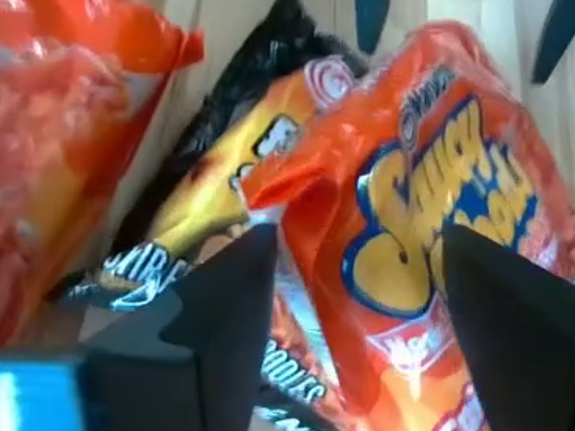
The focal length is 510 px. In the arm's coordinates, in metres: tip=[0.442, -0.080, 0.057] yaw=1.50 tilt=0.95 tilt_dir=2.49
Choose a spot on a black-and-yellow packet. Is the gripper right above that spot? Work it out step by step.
Black-and-yellow packet: pixel (226, 181)
Going straight down, the gripper lands at: (363, 250)
Gap right in the image ≈ -0.022 m
Gap up in the image ≈ 0.017 m
Image right, in the arm's axes = (cos(yaw), sin(yaw)) = (cos(1.50), sin(1.50)) = (0.071, 0.997)
Image up, in the arm's axes = (-sin(yaw), cos(yaw)) = (-0.997, 0.071)
Move = gap right · image right + gap up · image up = -0.022 · (0.071, 0.997) + 0.017 · (-0.997, 0.071) = (-0.019, -0.021) m
New position = tip + move = (0.442, -0.080) + (-0.019, -0.021) = (0.423, -0.101) m
Length of the move = √((-0.019)² + (-0.021)²) = 0.028 m
Lined up (within 0.02 m)? 0.028 ≥ 0.02, so no
